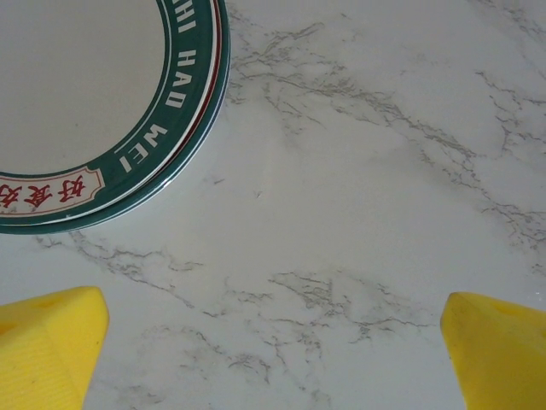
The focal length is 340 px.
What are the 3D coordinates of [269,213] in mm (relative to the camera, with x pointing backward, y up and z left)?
(-200, -6, 2)

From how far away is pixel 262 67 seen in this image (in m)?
0.205

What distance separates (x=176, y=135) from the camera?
6.22 inches

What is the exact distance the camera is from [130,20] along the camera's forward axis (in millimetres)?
175

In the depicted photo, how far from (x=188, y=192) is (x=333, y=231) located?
0.293 ft

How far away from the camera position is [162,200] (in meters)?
0.198

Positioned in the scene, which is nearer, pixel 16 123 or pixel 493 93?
pixel 16 123

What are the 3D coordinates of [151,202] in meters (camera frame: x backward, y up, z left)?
(-0.197, 0.000, 0.071)

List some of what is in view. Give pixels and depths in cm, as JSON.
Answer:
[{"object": "round white teal-rimmed plate", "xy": [85, 112], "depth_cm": 17.4}, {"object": "marble desk", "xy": [358, 213], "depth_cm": 20.3}]

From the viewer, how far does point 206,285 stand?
0.196m

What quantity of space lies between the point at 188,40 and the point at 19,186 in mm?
109

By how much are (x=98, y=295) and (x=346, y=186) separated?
0.150m

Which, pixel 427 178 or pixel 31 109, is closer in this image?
pixel 31 109

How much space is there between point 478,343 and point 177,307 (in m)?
0.158

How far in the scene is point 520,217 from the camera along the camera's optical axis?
0.681ft

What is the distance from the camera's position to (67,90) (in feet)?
0.582

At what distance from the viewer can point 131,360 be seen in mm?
191

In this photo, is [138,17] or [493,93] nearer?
[138,17]
